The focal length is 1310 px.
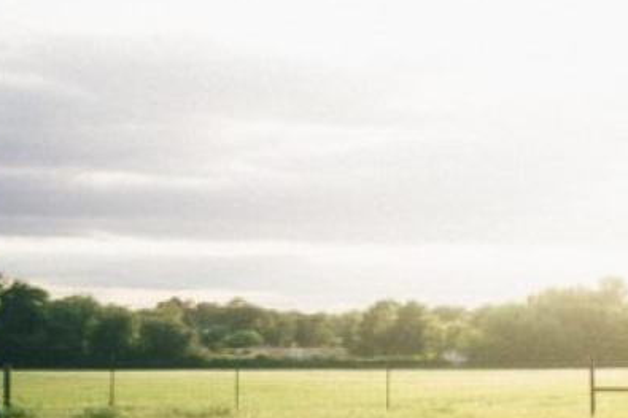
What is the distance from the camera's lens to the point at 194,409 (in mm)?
33363

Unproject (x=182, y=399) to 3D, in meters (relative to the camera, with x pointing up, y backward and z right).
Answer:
(-6.63, -45.42, -4.58)

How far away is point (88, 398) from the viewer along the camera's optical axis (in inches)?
1910

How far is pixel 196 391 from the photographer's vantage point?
55468 millimetres

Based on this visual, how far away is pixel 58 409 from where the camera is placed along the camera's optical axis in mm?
33155

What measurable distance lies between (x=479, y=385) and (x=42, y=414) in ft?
107

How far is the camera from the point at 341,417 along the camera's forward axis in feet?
90.9

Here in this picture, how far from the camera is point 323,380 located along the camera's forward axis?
72.3 m

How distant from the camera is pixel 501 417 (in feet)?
90.8

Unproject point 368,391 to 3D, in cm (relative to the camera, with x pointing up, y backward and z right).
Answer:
(-768, -5524, 226)

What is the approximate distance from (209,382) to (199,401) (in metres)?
25.0

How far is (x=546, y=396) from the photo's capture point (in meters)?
44.4

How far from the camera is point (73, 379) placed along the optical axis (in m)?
74.7

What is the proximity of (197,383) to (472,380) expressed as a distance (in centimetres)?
1445

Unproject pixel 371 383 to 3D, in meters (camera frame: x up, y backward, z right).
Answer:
(-8.86, -66.67, 2.89)
